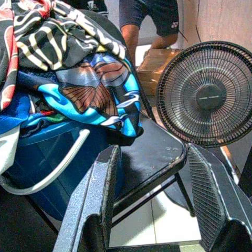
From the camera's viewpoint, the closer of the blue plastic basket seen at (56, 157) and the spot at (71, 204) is the spot at (71, 204).
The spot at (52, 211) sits 454 millimetres from the camera.
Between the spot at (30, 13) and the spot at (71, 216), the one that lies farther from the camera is the spot at (30, 13).
